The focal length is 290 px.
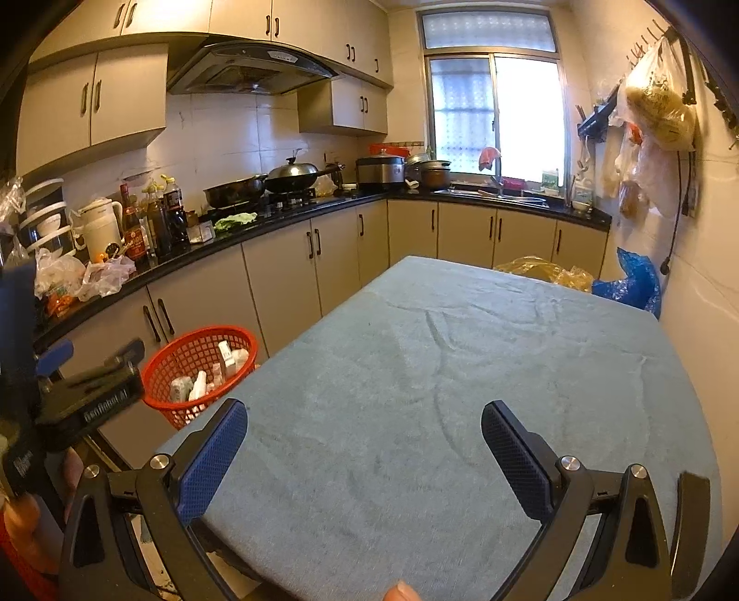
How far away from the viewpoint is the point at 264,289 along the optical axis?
110.8 centimetres

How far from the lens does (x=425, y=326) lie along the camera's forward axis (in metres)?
0.444

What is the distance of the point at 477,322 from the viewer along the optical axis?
1.455 ft

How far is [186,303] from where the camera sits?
80.7cm

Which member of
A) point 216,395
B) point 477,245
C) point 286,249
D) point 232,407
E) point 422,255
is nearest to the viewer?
point 232,407

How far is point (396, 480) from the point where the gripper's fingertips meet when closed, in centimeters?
14.5

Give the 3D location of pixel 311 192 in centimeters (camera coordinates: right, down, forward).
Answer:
(-29.3, -71.1, 146.3)

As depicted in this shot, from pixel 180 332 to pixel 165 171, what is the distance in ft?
2.766

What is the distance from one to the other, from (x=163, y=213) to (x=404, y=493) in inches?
39.71

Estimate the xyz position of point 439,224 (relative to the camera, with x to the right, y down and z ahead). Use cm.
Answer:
(47.6, -59.8, 168.0)

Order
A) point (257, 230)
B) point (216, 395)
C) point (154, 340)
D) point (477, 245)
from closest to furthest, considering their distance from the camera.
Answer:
point (216, 395)
point (154, 340)
point (257, 230)
point (477, 245)

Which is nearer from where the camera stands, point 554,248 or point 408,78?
point 554,248

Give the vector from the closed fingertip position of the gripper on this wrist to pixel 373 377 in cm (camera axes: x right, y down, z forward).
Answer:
(1.1, 3.5, 21.6)

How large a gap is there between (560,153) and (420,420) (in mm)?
2295

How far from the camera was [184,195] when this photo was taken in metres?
1.114

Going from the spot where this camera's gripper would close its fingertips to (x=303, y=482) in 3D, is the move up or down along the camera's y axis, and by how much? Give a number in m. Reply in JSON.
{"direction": "down", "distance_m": 0.111}

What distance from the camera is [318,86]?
1.372 m

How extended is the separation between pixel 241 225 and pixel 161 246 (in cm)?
33.8

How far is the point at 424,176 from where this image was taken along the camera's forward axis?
1.887m

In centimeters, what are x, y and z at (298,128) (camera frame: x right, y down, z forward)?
(-45.4, -131.8, 160.5)

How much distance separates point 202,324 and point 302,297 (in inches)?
21.01

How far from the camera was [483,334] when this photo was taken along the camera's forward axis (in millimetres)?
415

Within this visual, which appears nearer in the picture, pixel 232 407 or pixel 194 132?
pixel 232 407

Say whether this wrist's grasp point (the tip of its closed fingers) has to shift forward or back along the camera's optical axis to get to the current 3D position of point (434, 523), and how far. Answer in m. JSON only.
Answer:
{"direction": "forward", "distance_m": 0.052}

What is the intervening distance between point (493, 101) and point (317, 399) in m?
2.419

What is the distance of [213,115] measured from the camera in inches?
41.93
